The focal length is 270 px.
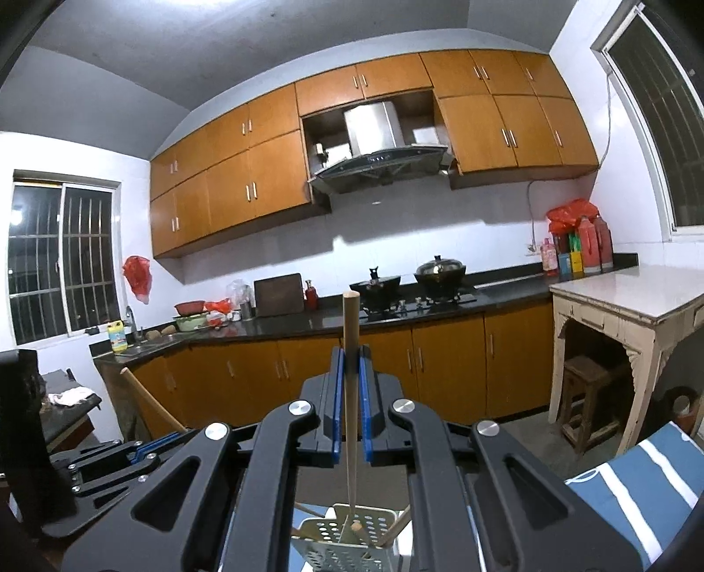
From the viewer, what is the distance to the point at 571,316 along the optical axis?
906 mm

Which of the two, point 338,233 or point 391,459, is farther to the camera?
point 338,233

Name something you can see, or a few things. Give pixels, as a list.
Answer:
- thin wooden stick (351, 352)
- striped cloth (638, 480)

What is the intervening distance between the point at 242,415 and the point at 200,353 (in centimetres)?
52.5

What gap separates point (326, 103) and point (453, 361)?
5.741ft

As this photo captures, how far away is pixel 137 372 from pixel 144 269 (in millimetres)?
1001

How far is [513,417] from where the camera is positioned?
127.0cm

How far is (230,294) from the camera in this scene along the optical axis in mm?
2093

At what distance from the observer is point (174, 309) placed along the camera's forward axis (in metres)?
2.18

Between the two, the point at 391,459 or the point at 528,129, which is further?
the point at 528,129

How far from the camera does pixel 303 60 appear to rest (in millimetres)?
1533

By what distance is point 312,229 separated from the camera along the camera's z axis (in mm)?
1998

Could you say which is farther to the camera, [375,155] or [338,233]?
[338,233]

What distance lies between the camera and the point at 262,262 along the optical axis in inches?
83.29

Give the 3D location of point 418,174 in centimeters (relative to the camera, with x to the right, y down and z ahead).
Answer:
(45.7, -76.6, 171.5)

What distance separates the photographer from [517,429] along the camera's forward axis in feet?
3.83

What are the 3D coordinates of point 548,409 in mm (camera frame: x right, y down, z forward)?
(1203, 756, 1200)

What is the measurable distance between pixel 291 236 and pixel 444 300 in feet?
4.05
